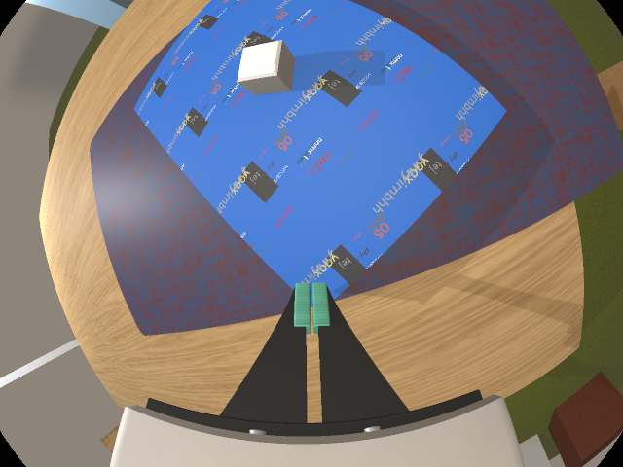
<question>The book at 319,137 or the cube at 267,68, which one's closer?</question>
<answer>The cube</answer>
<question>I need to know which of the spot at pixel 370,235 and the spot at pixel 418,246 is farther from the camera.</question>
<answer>The spot at pixel 418,246</answer>
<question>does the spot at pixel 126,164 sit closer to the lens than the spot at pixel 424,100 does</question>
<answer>No</answer>
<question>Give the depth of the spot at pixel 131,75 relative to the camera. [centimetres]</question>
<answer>Roughly 18.7 centimeters</answer>
